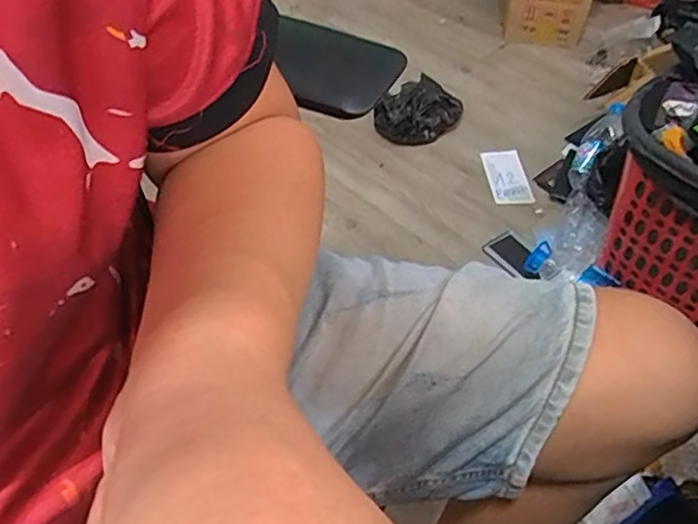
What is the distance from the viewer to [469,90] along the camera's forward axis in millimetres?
1569

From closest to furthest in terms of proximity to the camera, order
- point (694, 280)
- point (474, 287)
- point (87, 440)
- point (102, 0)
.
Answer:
point (102, 0) < point (87, 440) < point (474, 287) < point (694, 280)

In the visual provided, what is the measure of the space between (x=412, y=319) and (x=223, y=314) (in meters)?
0.269

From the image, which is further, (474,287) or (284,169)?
(474,287)

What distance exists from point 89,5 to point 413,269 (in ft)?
1.019

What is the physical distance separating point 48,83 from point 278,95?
0.148 metres

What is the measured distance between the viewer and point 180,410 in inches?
5.54

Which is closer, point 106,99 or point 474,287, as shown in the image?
point 106,99

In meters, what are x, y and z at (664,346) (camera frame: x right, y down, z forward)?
(0.208, 0.056, 0.414)

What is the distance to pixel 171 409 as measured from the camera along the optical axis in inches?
5.61

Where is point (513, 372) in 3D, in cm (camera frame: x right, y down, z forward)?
(11.1, 7.5, 42.5)

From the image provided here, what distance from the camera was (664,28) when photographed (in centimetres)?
169.6

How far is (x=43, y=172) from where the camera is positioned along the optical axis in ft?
0.755

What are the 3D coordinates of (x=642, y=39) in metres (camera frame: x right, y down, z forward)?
(0.779, -0.589, 1.664)

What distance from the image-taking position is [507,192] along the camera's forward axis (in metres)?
1.297

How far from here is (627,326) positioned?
0.429 metres

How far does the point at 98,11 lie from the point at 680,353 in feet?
1.278

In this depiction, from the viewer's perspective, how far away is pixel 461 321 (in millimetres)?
434

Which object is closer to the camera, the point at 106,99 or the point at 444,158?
the point at 106,99

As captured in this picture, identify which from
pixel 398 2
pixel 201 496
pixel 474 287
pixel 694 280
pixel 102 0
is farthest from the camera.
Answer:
pixel 398 2

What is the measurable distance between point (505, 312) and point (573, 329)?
4.7 cm

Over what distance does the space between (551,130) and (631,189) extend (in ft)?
1.790

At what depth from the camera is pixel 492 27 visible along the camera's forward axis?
1728 mm
